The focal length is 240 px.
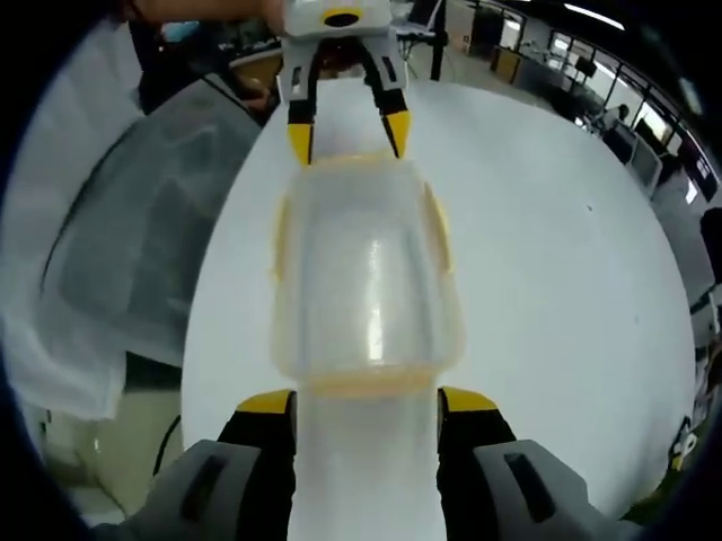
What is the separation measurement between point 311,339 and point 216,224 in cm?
19.8

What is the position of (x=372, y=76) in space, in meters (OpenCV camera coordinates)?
(0.007, -0.169, 0.148)

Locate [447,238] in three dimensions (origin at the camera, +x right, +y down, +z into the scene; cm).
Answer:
(8.6, -4.0, 23.5)

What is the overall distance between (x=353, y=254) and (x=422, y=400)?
0.475ft

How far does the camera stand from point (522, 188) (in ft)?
0.910

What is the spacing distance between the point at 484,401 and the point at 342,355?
12.5 centimetres

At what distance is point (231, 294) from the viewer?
0.697 ft

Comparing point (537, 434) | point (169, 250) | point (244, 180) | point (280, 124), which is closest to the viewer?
point (537, 434)

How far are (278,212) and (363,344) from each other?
0.582 feet

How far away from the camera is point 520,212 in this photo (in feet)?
0.839

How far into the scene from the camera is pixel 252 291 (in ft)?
0.701

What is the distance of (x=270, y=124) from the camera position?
36.8 centimetres

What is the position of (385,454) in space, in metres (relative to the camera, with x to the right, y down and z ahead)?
(0.016, 0.140, 0.149)

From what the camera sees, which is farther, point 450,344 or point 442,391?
point 450,344

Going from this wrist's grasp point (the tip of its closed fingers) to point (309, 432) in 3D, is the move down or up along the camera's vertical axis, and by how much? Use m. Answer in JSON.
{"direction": "down", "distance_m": 0.069}

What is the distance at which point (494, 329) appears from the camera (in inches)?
7.54

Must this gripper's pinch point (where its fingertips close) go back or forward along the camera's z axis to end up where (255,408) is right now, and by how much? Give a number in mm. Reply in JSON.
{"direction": "back", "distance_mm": 43}

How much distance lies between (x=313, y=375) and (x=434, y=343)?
10.4cm

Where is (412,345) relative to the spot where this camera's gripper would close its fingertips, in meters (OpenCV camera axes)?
(0.028, 0.001, 0.058)

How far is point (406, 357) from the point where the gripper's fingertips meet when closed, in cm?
6.0

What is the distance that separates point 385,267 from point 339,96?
17.67 inches

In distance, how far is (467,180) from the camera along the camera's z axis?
0.278 m

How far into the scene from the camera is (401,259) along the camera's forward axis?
0.222m

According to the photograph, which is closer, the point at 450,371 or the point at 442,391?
the point at 442,391

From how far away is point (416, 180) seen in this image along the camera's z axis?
0.274 metres

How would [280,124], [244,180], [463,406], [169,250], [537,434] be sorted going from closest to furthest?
1. [463,406]
2. [537,434]
3. [169,250]
4. [244,180]
5. [280,124]

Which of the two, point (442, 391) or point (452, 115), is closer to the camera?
point (442, 391)
